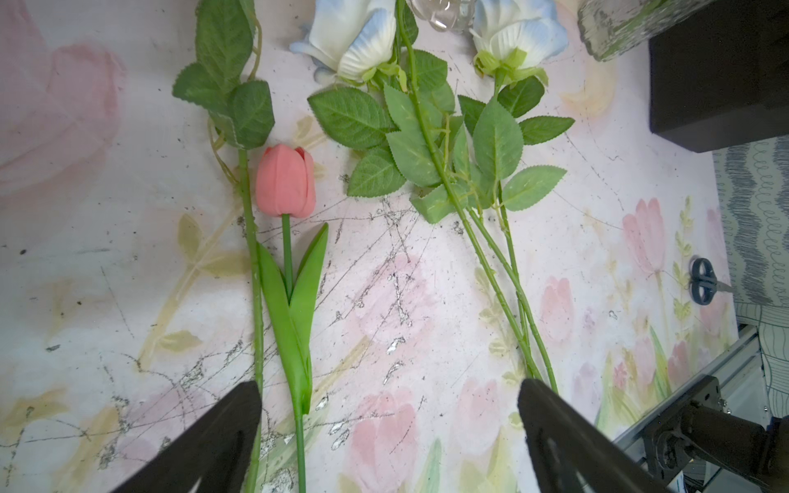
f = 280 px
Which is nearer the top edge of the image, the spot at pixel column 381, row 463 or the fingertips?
The fingertips.
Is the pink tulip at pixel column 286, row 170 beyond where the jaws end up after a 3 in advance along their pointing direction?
Yes.
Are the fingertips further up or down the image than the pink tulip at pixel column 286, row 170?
Down.
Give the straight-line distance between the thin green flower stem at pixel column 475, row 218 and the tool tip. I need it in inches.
7.0
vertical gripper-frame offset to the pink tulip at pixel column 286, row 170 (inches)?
up 1.9
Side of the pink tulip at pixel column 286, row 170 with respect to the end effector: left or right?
left
